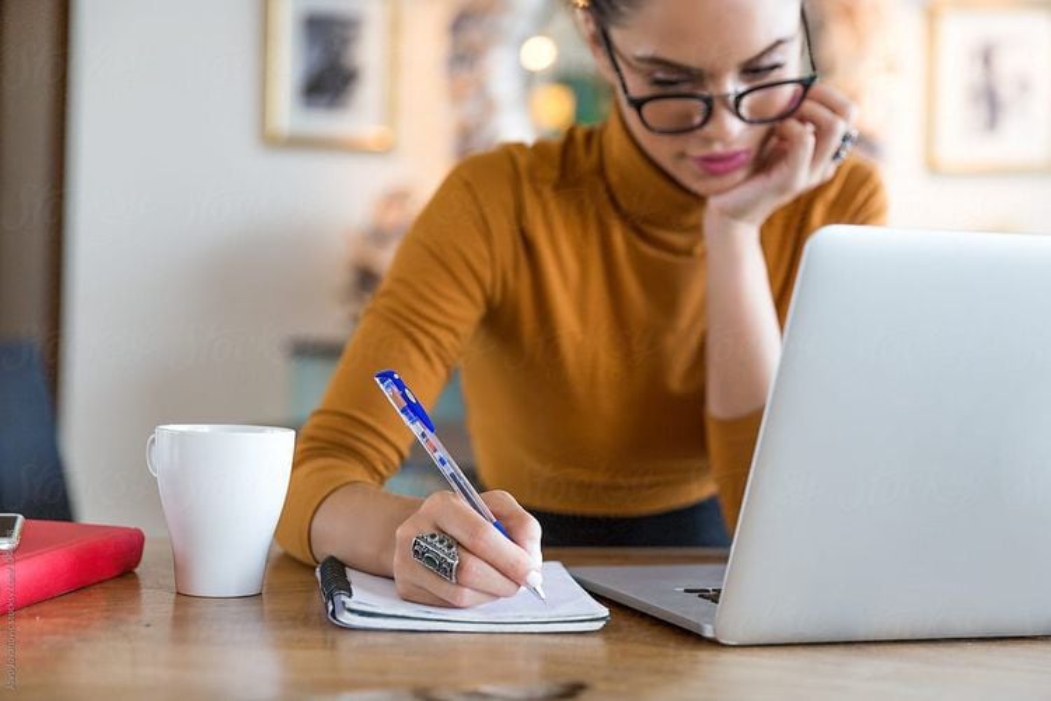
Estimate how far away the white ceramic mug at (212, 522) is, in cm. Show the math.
Edge pixels: (221, 424), (221, 598)
True size ≈ 11.2 cm
Size in the image = 598 - 424 = 174 px
Focal length ≈ 1200 px
Distance from the camera = focal length · true size / size in the image = 1200 · 11.2 / 174 = 77.2 cm
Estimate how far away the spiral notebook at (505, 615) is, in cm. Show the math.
Edge pixels: (322, 600), (605, 606)
True size ≈ 16.8 cm
Size in the image = √((605 - 322)² + (606 - 600)²) = 283 px
Distance from the camera = focal length · true size / size in the image = 1200 · 16.8 / 283 = 71.2 cm
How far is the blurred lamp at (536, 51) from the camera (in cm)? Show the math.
Edge pixels: (518, 53), (558, 53)
True size ≈ 10.2 cm
Size in the image = 558 - 518 = 40 px
Distance from the camera = focal length · true size / size in the image = 1200 · 10.2 / 40 = 306.0 cm
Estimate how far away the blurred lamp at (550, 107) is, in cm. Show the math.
Edge pixels: (552, 82), (552, 132)
True size ≈ 13.1 cm
Size in the image = 132 - 82 = 50 px
Distance from the camera = focal length · true size / size in the image = 1200 · 13.1 / 50 = 314.4 cm
